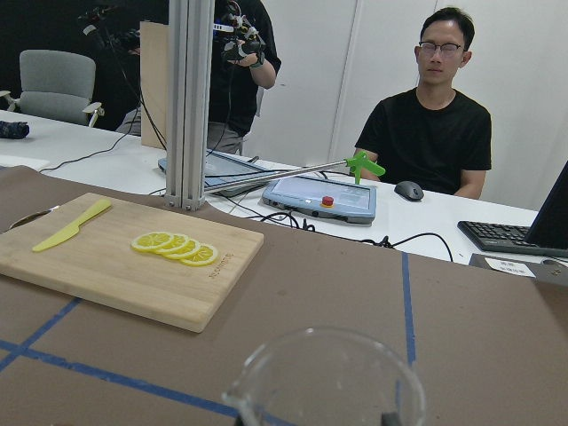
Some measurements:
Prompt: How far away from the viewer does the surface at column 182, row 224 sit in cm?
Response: Approximately 65.9 cm.

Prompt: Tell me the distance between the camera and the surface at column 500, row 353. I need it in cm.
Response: Looks like 50.1 cm.

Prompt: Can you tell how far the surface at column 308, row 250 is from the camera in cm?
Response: It's 67.1 cm away.

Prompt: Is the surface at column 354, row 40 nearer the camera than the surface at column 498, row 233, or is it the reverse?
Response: The surface at column 498, row 233.

